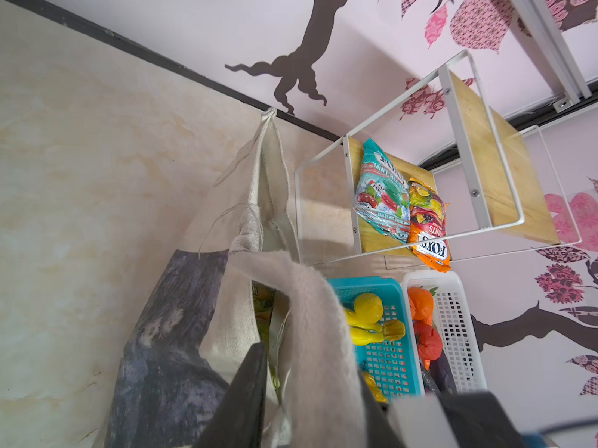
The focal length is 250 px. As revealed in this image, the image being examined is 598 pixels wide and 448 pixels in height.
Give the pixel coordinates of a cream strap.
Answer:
[302, 310]

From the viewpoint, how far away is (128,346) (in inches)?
9.03

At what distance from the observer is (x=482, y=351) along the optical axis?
729mm

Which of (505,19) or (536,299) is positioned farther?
(536,299)

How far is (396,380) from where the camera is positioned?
50.5cm

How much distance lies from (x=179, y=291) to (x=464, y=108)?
0.37 meters

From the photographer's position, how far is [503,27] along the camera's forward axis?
1.535ft

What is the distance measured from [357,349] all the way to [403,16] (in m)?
0.62

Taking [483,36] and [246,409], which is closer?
[246,409]

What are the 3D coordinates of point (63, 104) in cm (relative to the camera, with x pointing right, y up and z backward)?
(-33.7, 16.1, -34.8)

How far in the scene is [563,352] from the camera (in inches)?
23.63

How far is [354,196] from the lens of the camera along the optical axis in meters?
0.41

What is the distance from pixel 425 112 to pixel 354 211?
0.49m

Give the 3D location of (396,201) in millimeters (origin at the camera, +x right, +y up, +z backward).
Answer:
(166, 38, -428)

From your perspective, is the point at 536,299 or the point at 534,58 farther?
the point at 536,299

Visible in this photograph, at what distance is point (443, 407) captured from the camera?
113mm

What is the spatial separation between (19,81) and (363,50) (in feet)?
1.83

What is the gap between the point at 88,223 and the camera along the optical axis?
33.6 centimetres
